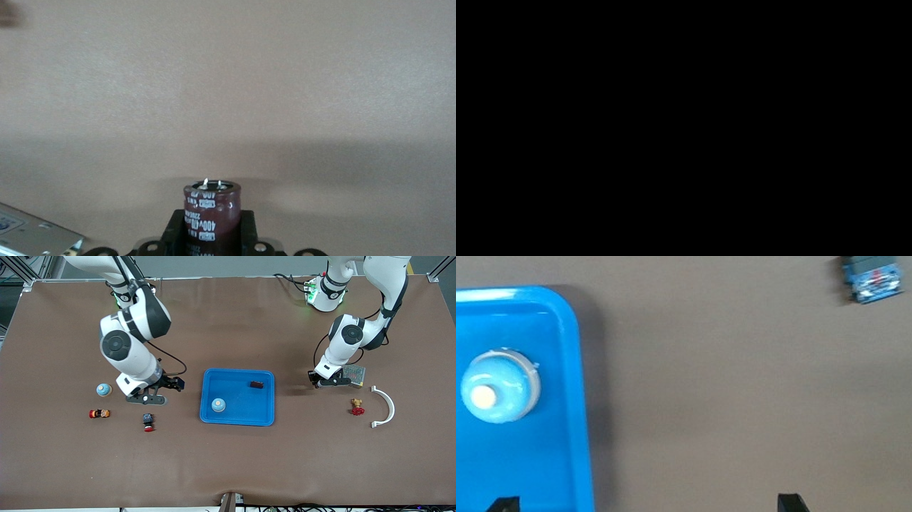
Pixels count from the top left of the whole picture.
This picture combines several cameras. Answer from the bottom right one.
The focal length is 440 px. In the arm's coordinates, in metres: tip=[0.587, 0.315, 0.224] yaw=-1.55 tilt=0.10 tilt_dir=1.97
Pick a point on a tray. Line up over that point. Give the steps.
Tray: pixel (570, 409)
Going straight down, the gripper lands at: (685, 373)
Gap right in the picture: about -0.095 m
Gap up in the picture: about -0.025 m
Picture right, in the arm's axes = (cos(yaw), sin(yaw)) = (cos(-1.55), sin(-1.55)) = (0.021, -1.000)
Picture up, in the arm's axes = (-sin(yaw), cos(yaw)) = (1.000, 0.021)
Move = gap right * picture right + gap up * picture up = -0.095 * (0.021, -1.000) + (-0.025) * (1.000, 0.021) = (-0.027, 0.094) m
Goal = tip + move = (0.587, 0.315) + (-0.027, 0.094) = (0.560, 0.409) m
Length of the move = sqrt((-0.027)^2 + 0.094^2) = 0.098 m
Lined up to begin with (within 0.02 m)? 0.098 >= 0.02, so no
